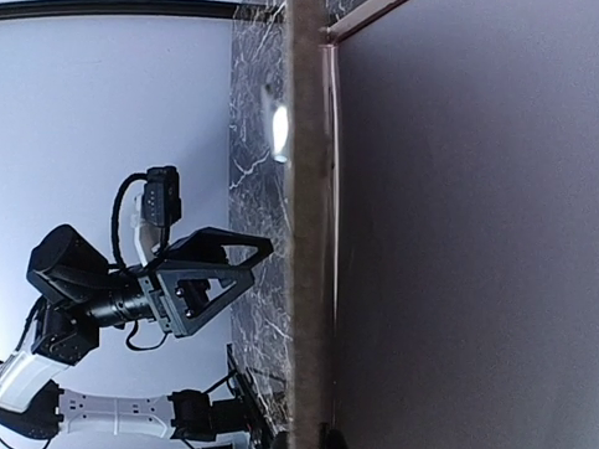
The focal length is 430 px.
As for the point at (504,42) and the point at (263,47), the farther away is the point at (263,47).
The depth at the point at (411,61) is 248 mm.
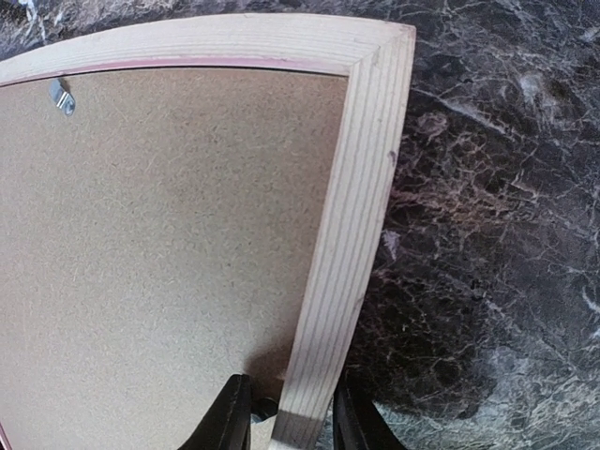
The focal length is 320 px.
As for the point at (513,277) and the point at (43,323), the farther away is the point at (43,323).
The depth at the point at (292,97) is 89 mm.
